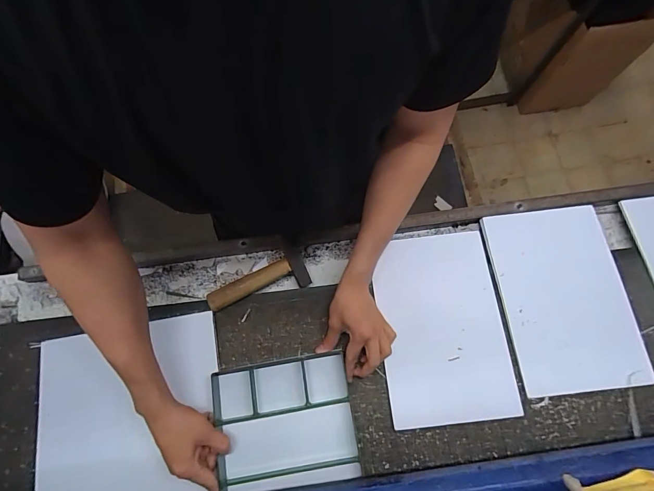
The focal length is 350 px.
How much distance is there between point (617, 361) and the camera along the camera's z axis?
0.547 meters

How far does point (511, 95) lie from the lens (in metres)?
1.668

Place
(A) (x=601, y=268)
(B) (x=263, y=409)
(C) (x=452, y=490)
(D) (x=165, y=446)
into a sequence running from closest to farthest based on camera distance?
(C) (x=452, y=490) < (D) (x=165, y=446) < (B) (x=263, y=409) < (A) (x=601, y=268)

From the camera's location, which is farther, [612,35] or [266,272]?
[612,35]

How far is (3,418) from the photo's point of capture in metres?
0.556

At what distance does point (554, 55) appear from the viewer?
4.410 feet

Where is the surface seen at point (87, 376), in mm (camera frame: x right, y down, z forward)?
(-419, 228, 610)

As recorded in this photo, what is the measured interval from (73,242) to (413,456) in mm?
537

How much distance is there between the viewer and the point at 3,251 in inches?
59.98

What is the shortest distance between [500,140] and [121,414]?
6.102ft

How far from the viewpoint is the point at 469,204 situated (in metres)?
1.534

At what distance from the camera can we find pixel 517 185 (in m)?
1.668

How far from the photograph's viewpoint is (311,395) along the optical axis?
528mm

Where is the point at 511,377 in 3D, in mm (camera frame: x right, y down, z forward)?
(290, 208, 549)

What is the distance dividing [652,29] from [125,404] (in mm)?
2081

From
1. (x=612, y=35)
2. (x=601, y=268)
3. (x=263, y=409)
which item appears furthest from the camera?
(x=612, y=35)

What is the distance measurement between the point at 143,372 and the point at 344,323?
27.8 cm

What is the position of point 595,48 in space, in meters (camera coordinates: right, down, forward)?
(1.118, -0.819, 1.448)

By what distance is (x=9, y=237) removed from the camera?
1.475 m

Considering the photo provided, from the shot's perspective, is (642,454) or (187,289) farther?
(187,289)

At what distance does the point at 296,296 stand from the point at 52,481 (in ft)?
1.513

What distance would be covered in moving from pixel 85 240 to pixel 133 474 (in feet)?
1.524

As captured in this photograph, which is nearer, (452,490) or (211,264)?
(452,490)
